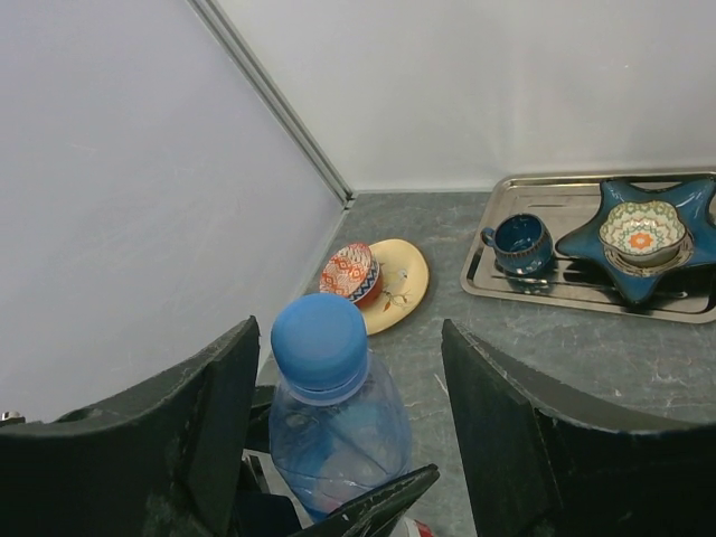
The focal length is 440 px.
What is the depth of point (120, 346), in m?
0.708
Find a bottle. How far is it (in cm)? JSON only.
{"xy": [339, 425], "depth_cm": 17.7}
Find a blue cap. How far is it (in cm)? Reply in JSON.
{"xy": [319, 336], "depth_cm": 14.4}
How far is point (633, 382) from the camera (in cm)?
52.4
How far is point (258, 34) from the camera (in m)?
0.780
